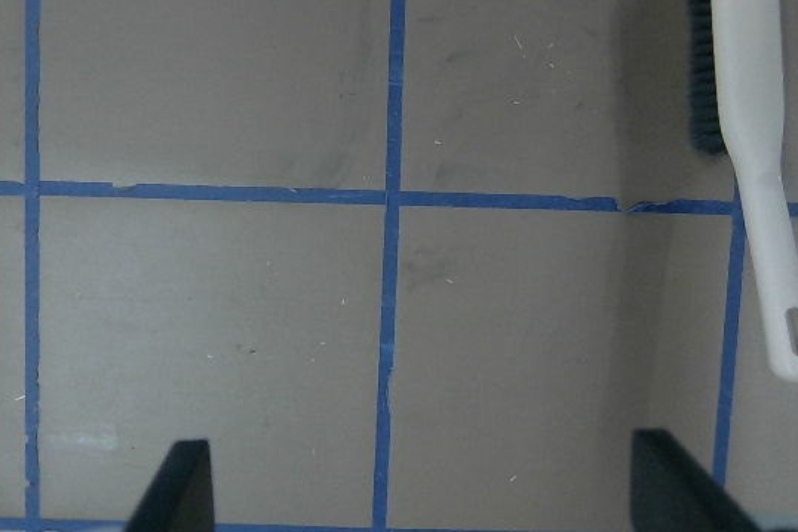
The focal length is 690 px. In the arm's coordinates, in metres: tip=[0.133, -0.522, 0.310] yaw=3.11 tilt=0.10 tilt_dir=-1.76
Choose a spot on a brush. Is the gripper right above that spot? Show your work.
Brush: at (736, 95)
Spot straight below the gripper: (380, 282)
Error right in the image ≈ 0.214 m
Error up in the image ≈ 0.114 m
Image right, in the arm's axes = (cos(yaw), sin(yaw)) = (cos(3.11), sin(3.11)) = (-1.000, 0.032)
Image up, in the arm's axes = (-sin(yaw), cos(yaw)) = (-0.032, -1.000)
Move = error right × image right + error up × image up = 0.214 × (-1.000, 0.032) + 0.114 × (-0.032, -1.000) = (-0.218, -0.107) m
New position = tip + move = (0.133, -0.522) + (-0.218, -0.107) = (-0.085, -0.629) m
Length of the move = √((-0.218)² + (-0.107)²) = 0.243 m
Lined up (within 0.02 m)? 0.243 ≥ 0.02, so no
